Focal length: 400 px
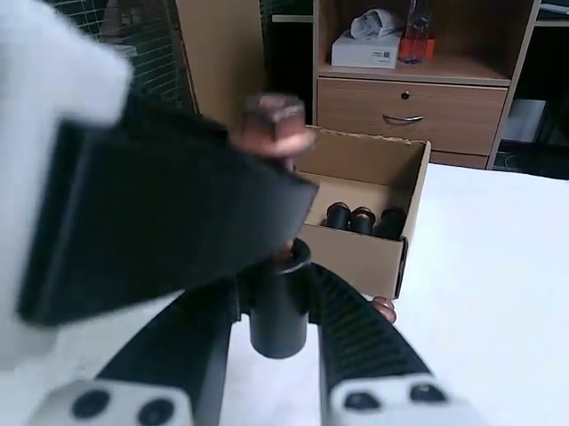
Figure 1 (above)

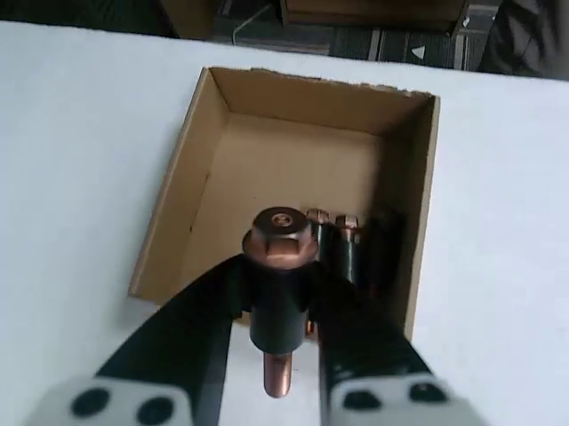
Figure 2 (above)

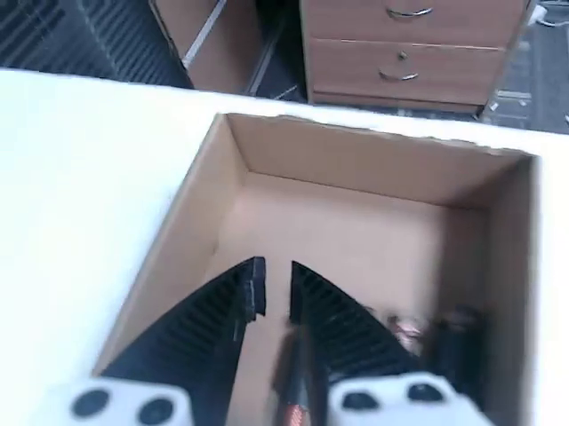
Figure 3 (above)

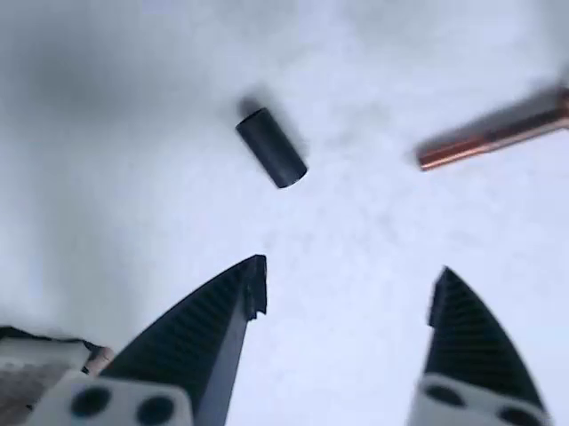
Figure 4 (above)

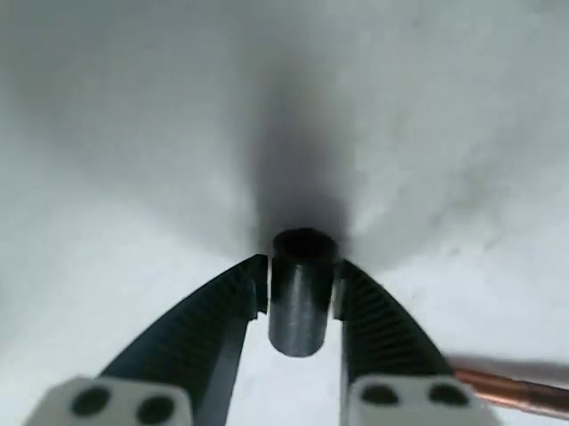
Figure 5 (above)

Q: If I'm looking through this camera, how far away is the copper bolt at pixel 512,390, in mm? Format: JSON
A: {"result_mm": 139}
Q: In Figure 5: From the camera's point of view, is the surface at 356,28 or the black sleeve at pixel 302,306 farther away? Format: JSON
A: {"result": "black sleeve at pixel 302,306"}
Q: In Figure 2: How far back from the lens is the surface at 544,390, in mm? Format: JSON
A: {"result_mm": 225}
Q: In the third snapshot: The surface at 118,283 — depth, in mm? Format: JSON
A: {"result_mm": 220}
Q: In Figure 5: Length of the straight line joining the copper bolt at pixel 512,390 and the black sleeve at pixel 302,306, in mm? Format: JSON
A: {"result_mm": 83}
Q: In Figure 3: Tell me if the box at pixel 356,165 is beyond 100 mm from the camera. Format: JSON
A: {"result": true}
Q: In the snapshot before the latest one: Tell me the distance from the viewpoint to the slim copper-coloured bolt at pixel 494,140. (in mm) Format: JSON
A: {"result_mm": 175}
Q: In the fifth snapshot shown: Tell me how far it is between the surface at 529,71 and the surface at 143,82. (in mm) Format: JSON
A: {"result_mm": 95}
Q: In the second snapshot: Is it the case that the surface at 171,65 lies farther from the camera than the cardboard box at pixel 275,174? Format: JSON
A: {"result": true}
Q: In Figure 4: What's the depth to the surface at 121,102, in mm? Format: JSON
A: {"result_mm": 179}
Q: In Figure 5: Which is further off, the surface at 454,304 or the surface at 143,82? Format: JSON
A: {"result": "surface at 454,304"}
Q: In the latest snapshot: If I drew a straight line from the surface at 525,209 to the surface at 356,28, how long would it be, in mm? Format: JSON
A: {"result_mm": 67}
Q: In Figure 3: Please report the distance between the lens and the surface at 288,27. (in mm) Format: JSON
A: {"result_mm": 1518}
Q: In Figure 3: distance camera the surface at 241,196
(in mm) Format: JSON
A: {"result_mm": 236}
